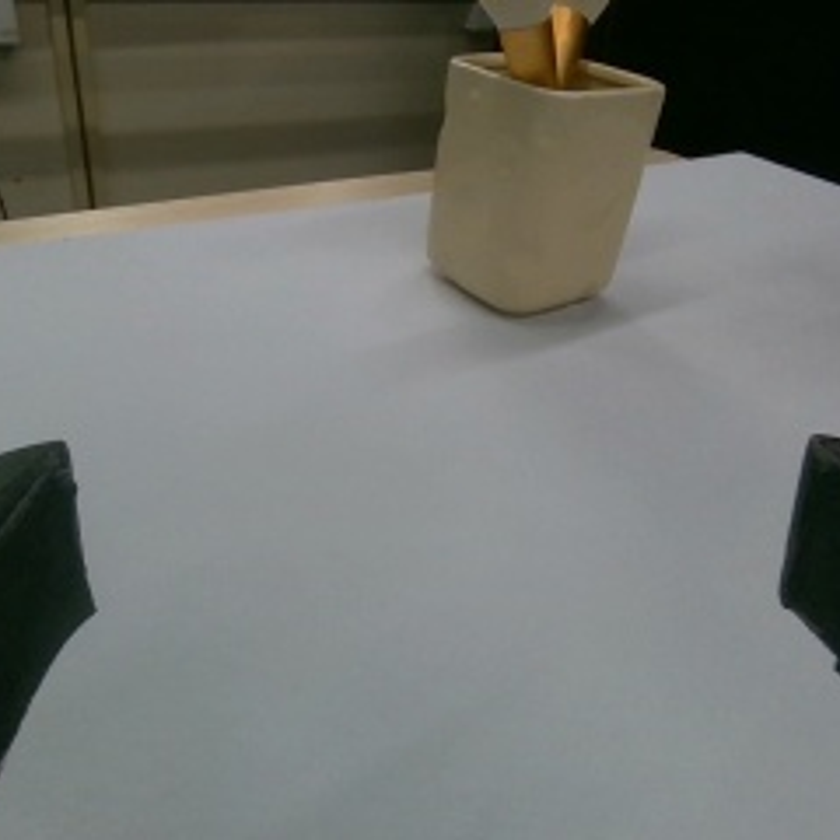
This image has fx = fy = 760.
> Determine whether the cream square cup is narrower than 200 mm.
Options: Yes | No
Yes
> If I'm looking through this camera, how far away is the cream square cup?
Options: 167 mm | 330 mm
330 mm
